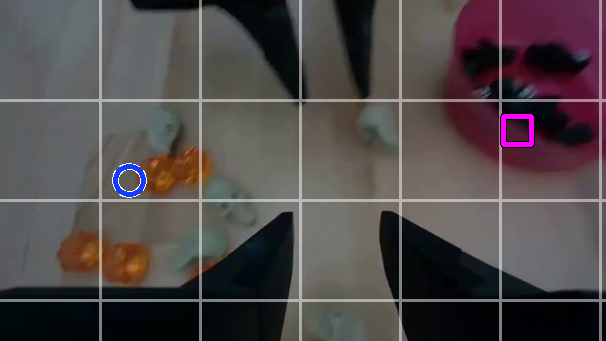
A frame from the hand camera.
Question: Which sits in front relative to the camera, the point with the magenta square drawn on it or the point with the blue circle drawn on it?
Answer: The closer one is the point with the magenta square drawn on it.

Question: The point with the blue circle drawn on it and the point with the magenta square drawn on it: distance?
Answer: Roughly 22.2 cm in a straight line.

